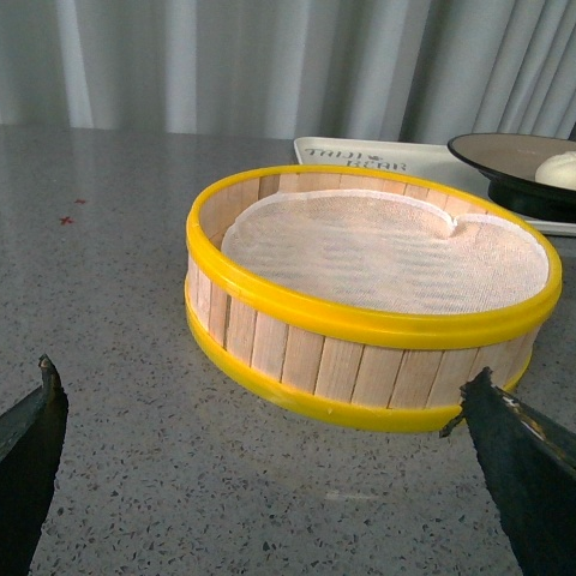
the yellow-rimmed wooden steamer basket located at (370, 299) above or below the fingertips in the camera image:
above
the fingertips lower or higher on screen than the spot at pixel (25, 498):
higher
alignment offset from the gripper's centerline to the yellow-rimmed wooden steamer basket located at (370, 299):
right: 8.2 cm, down: 7.7 cm
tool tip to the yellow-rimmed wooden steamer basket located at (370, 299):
20.5 cm
